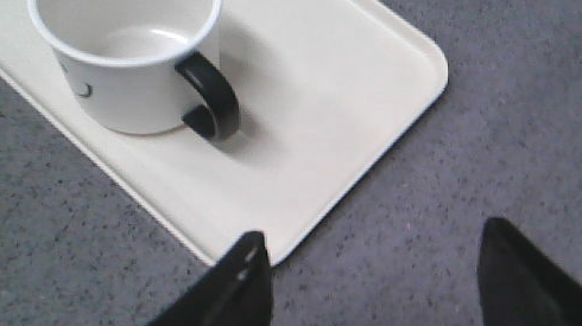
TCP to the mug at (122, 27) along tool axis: 277 millimeters.
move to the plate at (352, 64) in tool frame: Left 18 millimeters / down 45 millimeters / forward 302 millimeters.
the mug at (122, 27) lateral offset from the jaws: Left 165 millimeters.
